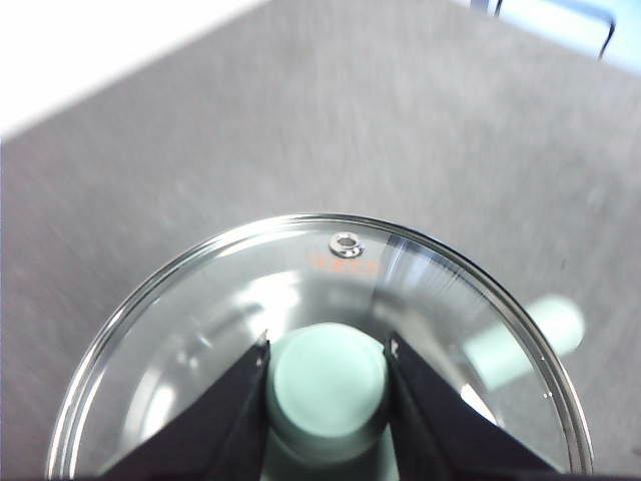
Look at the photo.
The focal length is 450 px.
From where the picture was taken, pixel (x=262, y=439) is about 108 mm away.
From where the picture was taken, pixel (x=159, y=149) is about 486 mm away.
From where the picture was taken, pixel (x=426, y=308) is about 169 mm away.
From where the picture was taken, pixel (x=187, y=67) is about 578 mm away.
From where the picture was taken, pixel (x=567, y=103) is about 574 mm away.
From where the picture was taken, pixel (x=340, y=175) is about 480 mm away.
